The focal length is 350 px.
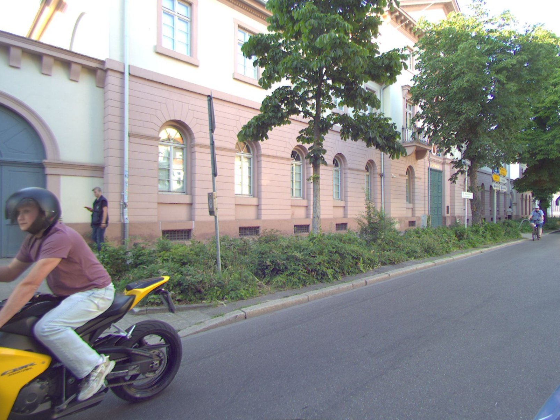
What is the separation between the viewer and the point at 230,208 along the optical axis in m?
13.5

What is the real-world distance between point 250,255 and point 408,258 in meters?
4.84

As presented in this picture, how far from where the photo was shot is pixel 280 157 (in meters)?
15.2

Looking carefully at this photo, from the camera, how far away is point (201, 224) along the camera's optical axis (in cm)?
1247

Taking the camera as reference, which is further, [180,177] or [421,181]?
[421,181]

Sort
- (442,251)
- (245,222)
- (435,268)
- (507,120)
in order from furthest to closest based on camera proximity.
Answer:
(507,120)
(245,222)
(442,251)
(435,268)

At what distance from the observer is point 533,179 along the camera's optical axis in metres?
28.6

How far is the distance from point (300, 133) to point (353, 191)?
10493 millimetres

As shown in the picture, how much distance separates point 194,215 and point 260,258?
233 inches

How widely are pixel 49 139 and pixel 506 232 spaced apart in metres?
21.3

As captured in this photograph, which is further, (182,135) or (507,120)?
(507,120)

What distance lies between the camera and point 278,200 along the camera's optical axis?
15.1m

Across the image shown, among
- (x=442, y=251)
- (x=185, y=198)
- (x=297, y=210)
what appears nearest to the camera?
(x=442, y=251)

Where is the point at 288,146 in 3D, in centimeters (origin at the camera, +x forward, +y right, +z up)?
(1559, 38, 274)

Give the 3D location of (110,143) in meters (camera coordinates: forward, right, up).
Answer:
(10.51, -5.00, 1.89)

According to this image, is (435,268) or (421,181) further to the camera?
(421,181)

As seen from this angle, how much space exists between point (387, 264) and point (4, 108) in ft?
35.3

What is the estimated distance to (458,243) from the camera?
13794mm

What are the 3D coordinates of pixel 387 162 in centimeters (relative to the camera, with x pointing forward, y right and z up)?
(2100, 660, 280)

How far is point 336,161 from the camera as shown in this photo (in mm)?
19114

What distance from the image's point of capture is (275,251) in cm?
715

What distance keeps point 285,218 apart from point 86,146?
26.0ft

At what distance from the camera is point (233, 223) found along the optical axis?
43.9 ft
